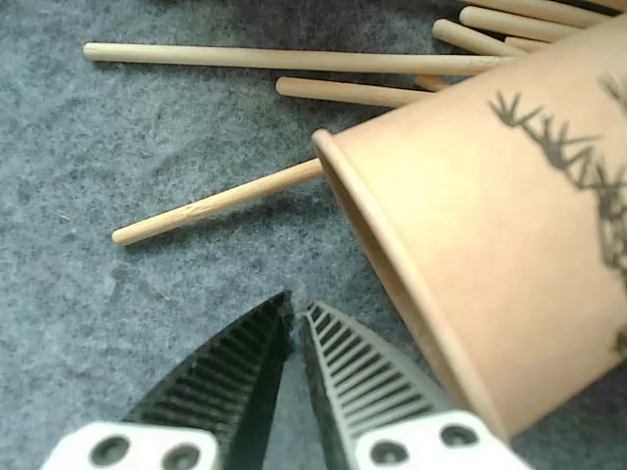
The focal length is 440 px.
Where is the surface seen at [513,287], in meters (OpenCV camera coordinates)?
(0.029, 0.008, 0.063)

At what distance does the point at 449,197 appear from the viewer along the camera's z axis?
0.066m

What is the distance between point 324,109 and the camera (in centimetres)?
14.2

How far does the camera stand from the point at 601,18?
0.130 meters

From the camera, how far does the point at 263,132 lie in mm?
144

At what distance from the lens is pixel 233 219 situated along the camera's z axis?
0.142 m

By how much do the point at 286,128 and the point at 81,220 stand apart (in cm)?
7.4

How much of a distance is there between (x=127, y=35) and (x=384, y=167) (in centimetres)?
12.5

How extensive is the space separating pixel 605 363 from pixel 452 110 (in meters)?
0.048

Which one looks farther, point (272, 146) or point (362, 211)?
point (272, 146)

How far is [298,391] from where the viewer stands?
134 millimetres

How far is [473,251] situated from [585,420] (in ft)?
0.316

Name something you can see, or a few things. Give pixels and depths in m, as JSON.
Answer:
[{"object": "loose chopstick", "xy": [216, 203], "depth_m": 0.135}]

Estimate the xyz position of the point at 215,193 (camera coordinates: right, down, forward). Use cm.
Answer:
(-3.2, -1.3, 14.3)

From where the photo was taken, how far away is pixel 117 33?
0.153 metres

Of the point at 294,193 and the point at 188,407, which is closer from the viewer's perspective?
the point at 188,407

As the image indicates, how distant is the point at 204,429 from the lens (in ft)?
0.259
